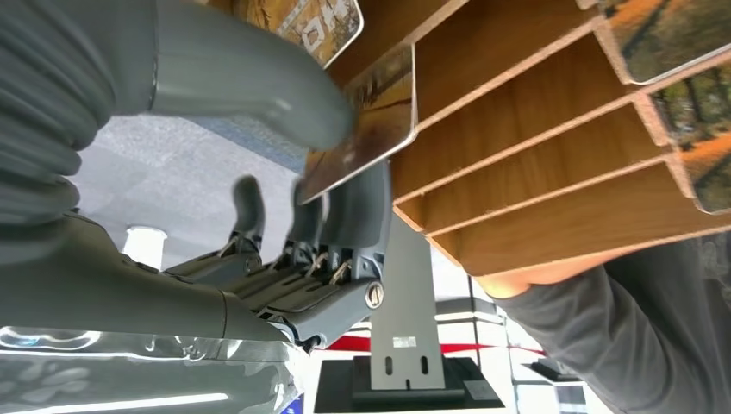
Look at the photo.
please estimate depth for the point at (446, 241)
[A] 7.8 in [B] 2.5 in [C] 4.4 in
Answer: [A] 7.8 in
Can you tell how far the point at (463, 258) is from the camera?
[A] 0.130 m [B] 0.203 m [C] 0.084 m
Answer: [B] 0.203 m
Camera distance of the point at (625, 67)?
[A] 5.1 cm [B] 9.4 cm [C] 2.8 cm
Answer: [B] 9.4 cm
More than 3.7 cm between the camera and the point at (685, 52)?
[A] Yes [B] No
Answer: [A] Yes
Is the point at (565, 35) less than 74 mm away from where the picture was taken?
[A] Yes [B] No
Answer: [B] No
